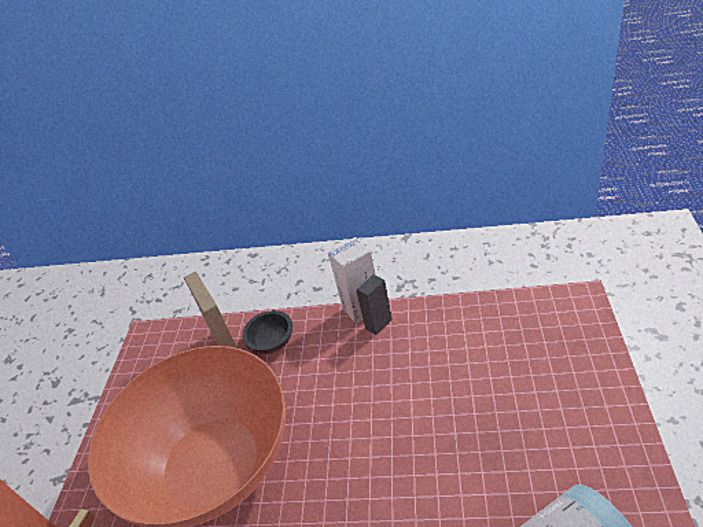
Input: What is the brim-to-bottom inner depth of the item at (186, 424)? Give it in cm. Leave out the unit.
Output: 5.9
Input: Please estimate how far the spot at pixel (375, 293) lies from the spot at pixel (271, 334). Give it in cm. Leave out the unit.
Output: 12.8
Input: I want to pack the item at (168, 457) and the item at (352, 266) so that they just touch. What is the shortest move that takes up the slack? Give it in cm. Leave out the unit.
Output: 11.3
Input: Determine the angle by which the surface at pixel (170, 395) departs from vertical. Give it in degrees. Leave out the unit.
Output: 36
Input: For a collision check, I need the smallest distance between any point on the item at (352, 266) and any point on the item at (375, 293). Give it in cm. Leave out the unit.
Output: 0.5
